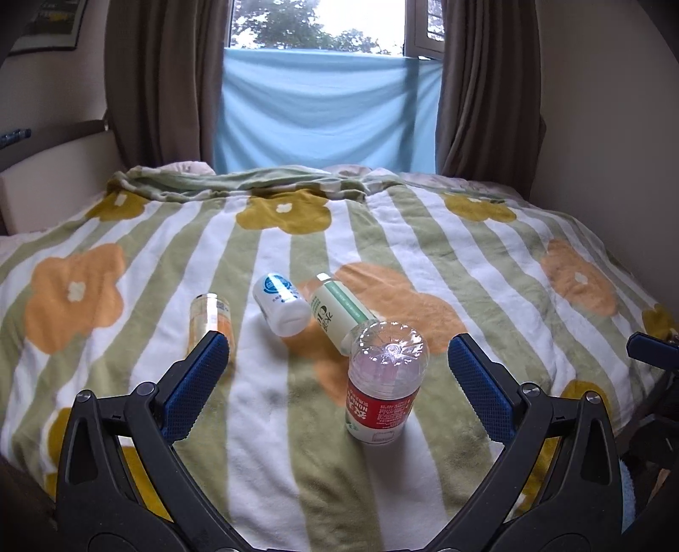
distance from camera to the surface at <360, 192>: 74.6 cm
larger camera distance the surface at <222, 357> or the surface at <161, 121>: the surface at <161, 121>
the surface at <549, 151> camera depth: 90.0 cm
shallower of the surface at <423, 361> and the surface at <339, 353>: the surface at <423, 361>
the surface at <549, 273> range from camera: 45.7 cm
